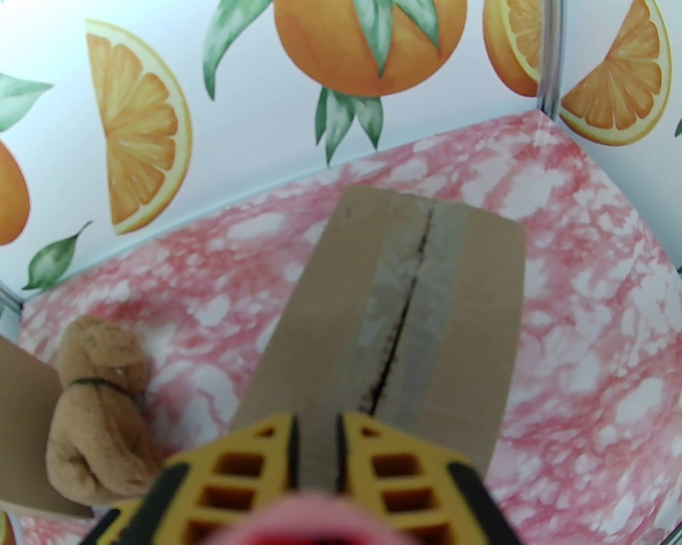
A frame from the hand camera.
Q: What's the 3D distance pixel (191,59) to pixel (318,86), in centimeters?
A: roughly 17.5 centimeters
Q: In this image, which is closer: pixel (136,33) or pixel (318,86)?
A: pixel (136,33)
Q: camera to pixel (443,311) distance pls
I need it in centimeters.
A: roughly 18.5 centimeters
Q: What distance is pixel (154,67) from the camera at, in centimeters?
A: roughly 35.7 centimeters
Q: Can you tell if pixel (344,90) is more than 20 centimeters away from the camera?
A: yes
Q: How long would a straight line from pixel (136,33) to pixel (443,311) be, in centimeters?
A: roughly 43.5 centimeters
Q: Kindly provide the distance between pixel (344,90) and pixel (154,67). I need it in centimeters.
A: roughly 25.8 centimeters
